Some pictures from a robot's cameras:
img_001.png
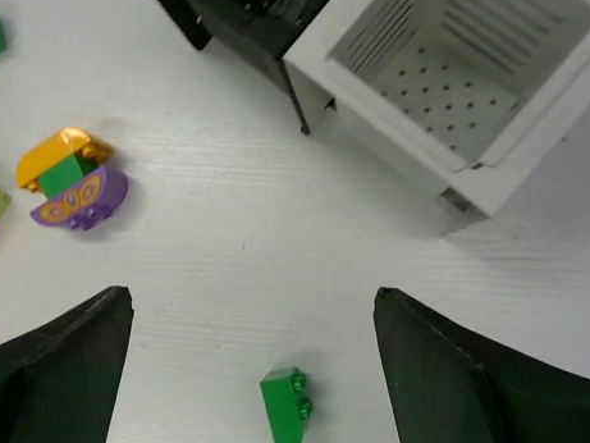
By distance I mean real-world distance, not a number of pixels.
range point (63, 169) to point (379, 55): 0.21 metres.
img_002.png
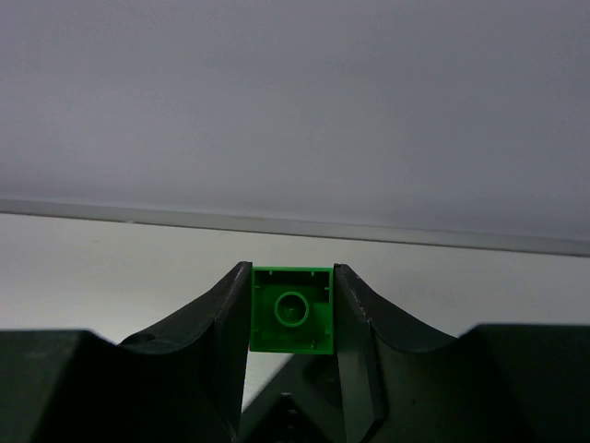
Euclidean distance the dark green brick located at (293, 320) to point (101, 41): 0.32 metres.
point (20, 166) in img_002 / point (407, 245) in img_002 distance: 0.53 metres.
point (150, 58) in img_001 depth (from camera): 0.36 metres.
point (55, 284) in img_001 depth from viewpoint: 0.35 metres.
